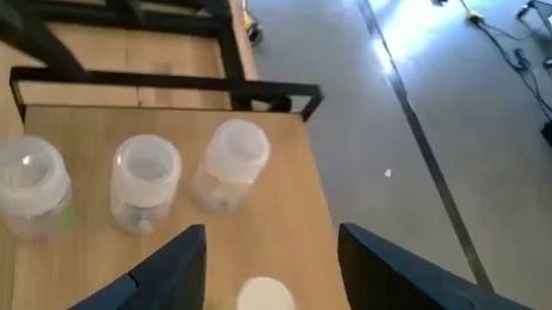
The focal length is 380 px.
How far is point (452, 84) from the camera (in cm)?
204.1
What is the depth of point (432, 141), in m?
1.780
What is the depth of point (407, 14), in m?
2.228
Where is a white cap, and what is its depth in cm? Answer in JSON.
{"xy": [146, 174], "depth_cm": 18.6}
